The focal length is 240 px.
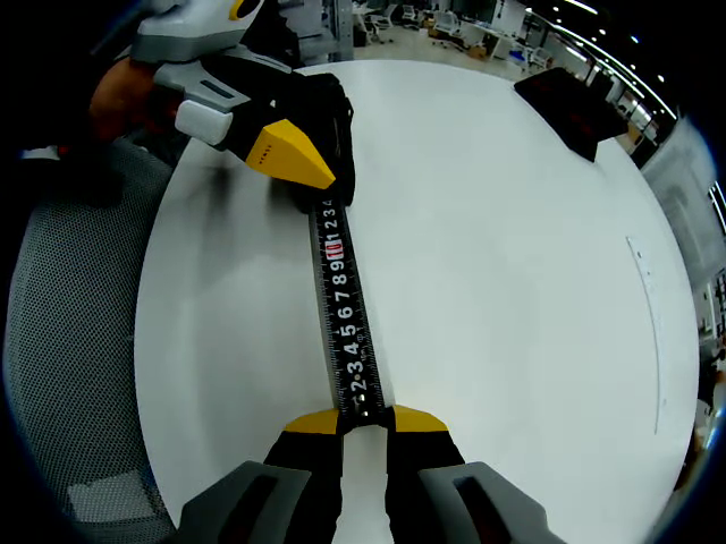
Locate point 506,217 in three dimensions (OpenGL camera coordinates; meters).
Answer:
(0.118, 0.060, -0.170)

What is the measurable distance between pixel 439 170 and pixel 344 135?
9.7cm

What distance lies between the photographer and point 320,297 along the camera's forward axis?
0.146 m

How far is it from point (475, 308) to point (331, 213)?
0.364 ft

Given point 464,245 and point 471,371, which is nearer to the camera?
point 471,371

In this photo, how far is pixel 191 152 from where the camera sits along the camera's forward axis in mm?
207

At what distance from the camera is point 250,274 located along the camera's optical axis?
0.500 ft

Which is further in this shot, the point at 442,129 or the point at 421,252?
the point at 442,129

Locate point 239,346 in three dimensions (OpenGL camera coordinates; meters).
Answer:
(-0.081, -0.037, -0.137)

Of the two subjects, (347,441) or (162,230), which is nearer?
(347,441)

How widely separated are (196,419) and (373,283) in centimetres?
15.8

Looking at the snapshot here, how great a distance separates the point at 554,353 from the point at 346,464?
164 millimetres

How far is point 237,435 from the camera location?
11.7 centimetres

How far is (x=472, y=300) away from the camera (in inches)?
5.82

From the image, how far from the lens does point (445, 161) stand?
0.188 meters

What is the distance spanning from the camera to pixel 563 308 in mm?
146

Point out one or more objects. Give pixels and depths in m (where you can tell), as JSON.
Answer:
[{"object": "grey mesh chair", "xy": [67, 340]}, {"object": "numbered blade", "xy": [344, 328], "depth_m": 0.119}, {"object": "case", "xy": [328, 125], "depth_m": 0.118}]

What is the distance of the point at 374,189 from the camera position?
0.175 metres
